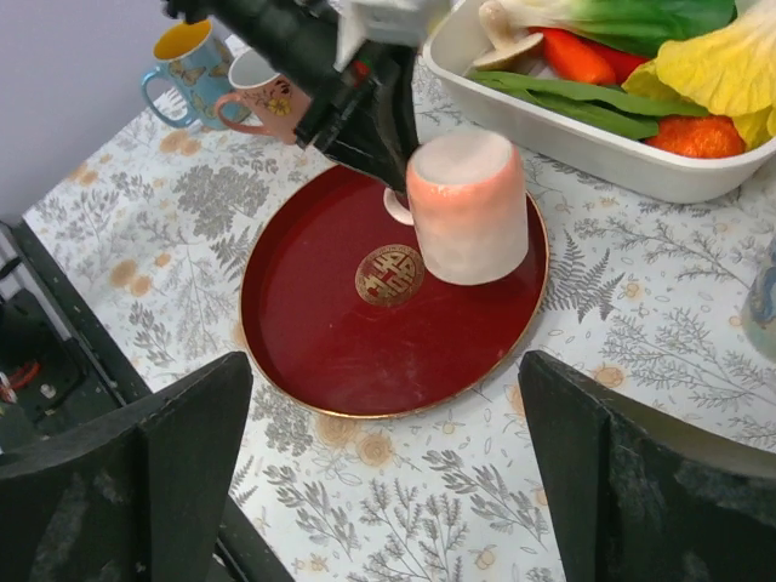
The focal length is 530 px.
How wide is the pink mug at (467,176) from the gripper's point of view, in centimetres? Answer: about 9.3 centimeters
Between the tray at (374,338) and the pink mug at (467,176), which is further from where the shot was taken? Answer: the tray
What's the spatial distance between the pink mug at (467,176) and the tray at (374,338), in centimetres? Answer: about 18.4 centimeters
